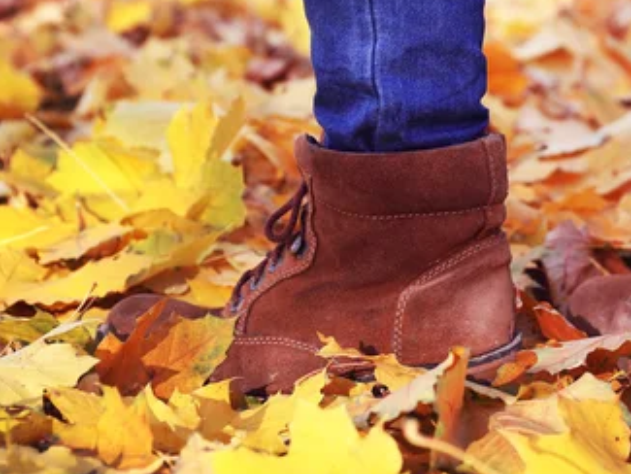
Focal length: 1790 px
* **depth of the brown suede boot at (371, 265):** 1.173 m
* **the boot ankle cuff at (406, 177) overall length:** 0.128 m
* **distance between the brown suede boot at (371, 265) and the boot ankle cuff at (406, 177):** 0.070 m
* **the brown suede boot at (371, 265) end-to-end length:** 0.265 m
